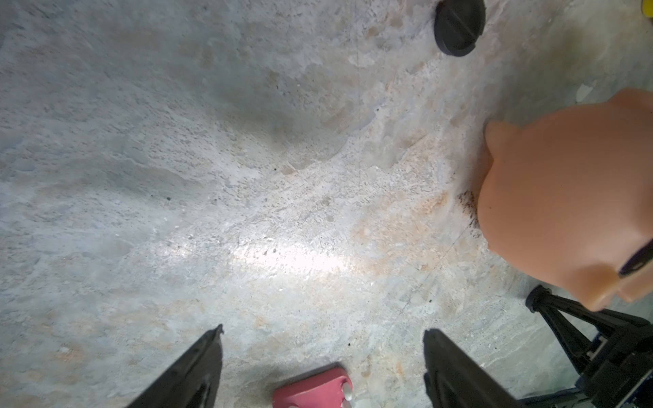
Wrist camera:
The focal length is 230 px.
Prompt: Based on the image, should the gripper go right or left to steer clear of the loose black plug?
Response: left

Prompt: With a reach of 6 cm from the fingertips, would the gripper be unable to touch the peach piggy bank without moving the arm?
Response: yes

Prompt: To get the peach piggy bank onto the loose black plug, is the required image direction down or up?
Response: up

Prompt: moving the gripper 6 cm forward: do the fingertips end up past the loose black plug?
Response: no

